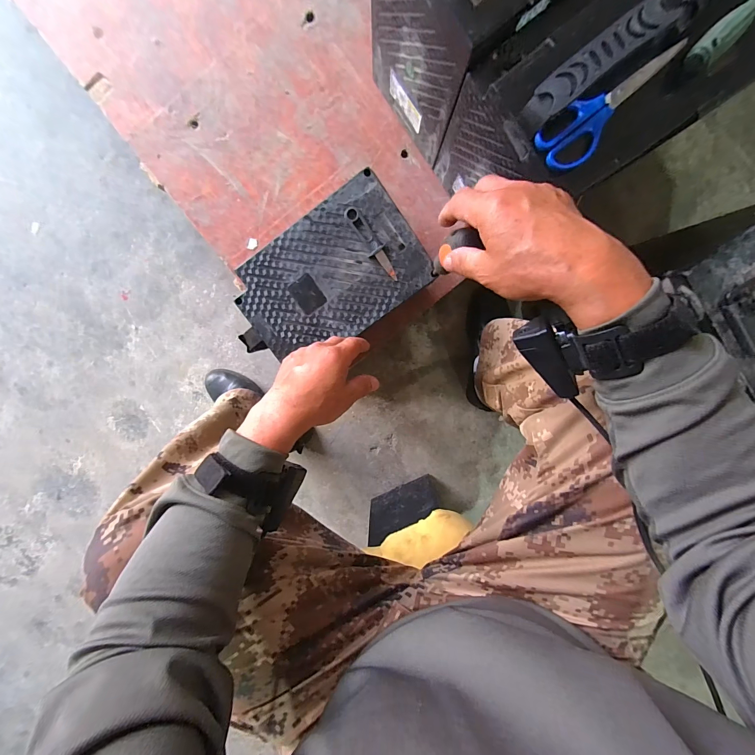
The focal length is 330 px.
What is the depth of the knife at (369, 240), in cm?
46.3
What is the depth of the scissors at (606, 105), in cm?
32.9
